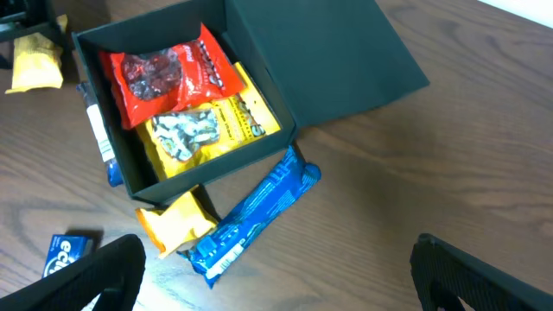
If a box is put right beside the small yellow packet at <177, 225> on its right-hand side in the picture, is it horizontally closer to the blue packet at <295, 175> than the small yellow packet at <177, 225> is? Format: JSON -> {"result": "yes"}
Suppose you trimmed away the right half of the picture. Would most of the small yellow packet at <177, 225> remain? Format: JSON -> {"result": "yes"}
